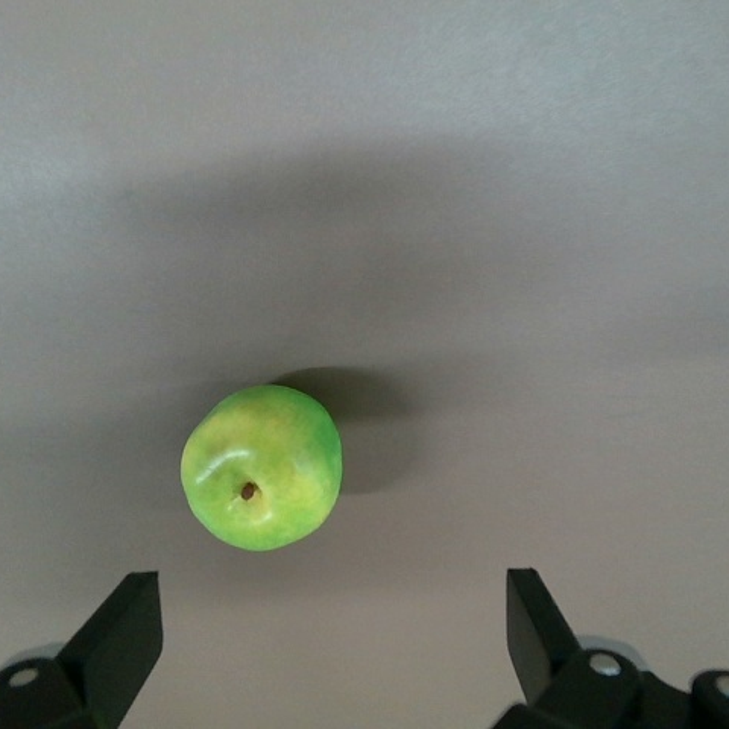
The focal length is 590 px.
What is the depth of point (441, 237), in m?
0.294
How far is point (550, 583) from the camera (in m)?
0.366
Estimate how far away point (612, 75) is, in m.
0.260
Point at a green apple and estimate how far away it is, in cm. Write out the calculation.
Position in the image: (263, 459)
Edges: (185, 493), (340, 442)
Apparent size = √((340 − 185)² + (493 − 442)²) = 163 px
Physical size ≈ 8.1 cm
Depth = focal length × physical size / apparent size = 590 × 8.1 / 163 = 29.3 cm
